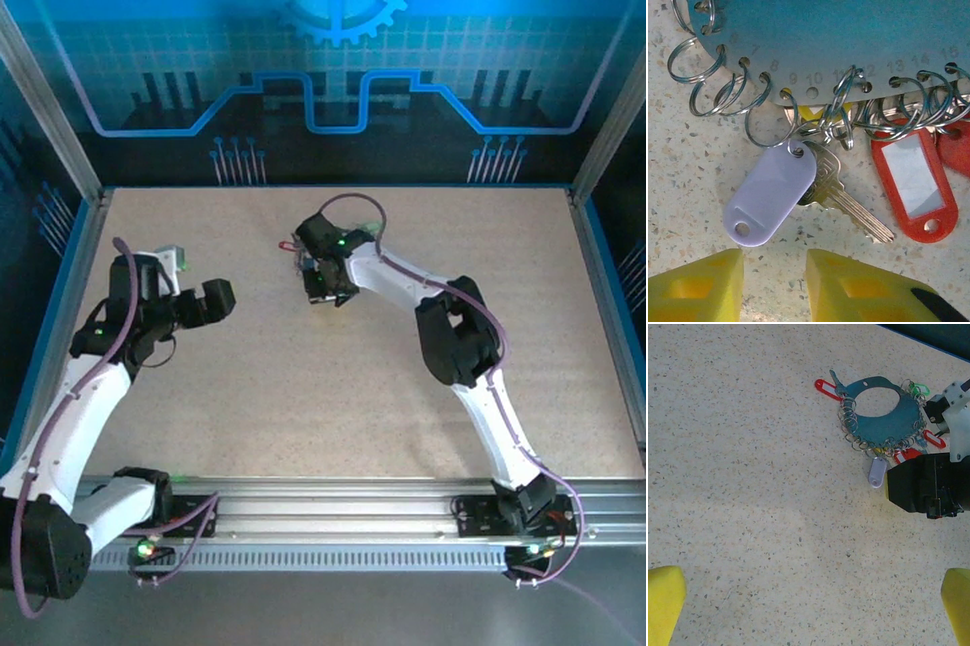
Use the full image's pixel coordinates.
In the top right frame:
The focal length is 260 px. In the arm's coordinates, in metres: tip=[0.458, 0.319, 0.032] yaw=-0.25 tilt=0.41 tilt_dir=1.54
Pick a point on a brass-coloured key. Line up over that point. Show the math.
Brass-coloured key: pixel (843, 201)
Going straight down, the gripper lands at: (778, 244)
Error right in the image ≈ 0.026 m
Error up in the image ≈ 0.019 m
Image right, in the arm's axes = (cos(yaw), sin(yaw)) = (cos(-0.25), sin(-0.25)) = (0.969, -0.247)
Image up, in the arm's axes = (-sin(yaw), cos(yaw)) = (0.247, 0.969)
Move = error right × image right + error up × image up = 0.026 × (0.969, -0.247) + 0.019 × (0.247, 0.969) = (0.030, 0.012) m
Target = tip + move = (0.458, 0.319) + (0.030, 0.012) = (0.488, 0.331) m
Length of the move = √(0.030² + 0.012²) = 0.032 m
Lined up before the move (within 0.02 m)? 0.032 ≥ 0.02, so no
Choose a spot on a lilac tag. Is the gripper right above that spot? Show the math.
Lilac tag: pixel (769, 194)
Going straight down, the gripper lands at: (778, 244)
Error right in the image ≈ -0.004 m
Error up in the image ≈ 0.022 m
Image right, in the arm's axes = (cos(yaw), sin(yaw)) = (cos(-0.25), sin(-0.25)) = (0.969, -0.247)
Image up, in the arm's axes = (-sin(yaw), cos(yaw)) = (0.247, 0.969)
Move = error right × image right + error up × image up = -0.004 × (0.969, -0.247) + 0.022 × (0.247, 0.969) = (0.002, 0.022) m
Target = tip + move = (0.458, 0.319) + (0.002, 0.022) = (0.460, 0.341) m
Length of the move = √(0.002² + 0.022²) = 0.022 m
Lined up (within 0.02 m)? 0.022 ≥ 0.02, so no
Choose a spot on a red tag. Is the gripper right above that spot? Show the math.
Red tag: pixel (913, 181)
Going straight down, the gripper lands at: (778, 244)
Error right in the image ≈ 0.052 m
Error up in the image ≈ 0.027 m
Image right, in the arm's axes = (cos(yaw), sin(yaw)) = (cos(-0.25), sin(-0.25)) = (0.969, -0.247)
Image up, in the arm's axes = (-sin(yaw), cos(yaw)) = (0.247, 0.969)
Move = error right × image right + error up × image up = 0.052 × (0.969, -0.247) + 0.027 × (0.247, 0.969) = (0.057, 0.013) m
Target = tip + move = (0.458, 0.319) + (0.057, 0.013) = (0.515, 0.332) m
Length of the move = √(0.057² + 0.013²) = 0.058 m
Lined up (within 0.02 m)? 0.058 ≥ 0.02, so no
